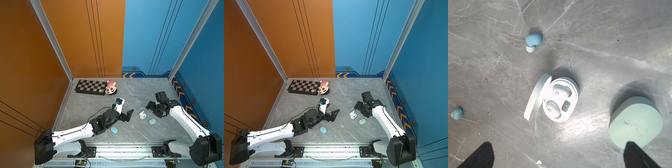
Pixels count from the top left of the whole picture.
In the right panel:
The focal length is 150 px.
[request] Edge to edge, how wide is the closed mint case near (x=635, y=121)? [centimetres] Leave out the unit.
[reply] 6.0
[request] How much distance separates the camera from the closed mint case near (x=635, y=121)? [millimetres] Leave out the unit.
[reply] 159
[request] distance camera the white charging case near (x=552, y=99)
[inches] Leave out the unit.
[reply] 7.6
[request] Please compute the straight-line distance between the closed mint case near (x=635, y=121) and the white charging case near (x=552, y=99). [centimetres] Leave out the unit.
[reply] 9.6
